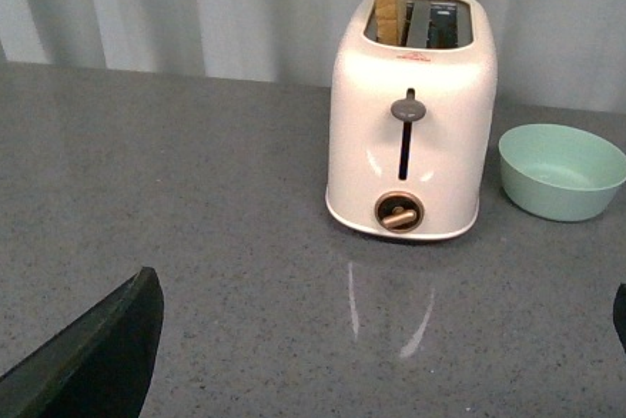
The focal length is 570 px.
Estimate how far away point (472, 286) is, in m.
0.445
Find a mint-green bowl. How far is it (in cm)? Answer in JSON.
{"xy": [563, 171], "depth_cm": 58.5}
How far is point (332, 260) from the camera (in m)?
0.469
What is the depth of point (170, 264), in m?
0.462
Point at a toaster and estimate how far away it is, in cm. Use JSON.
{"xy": [411, 103], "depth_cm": 39.2}
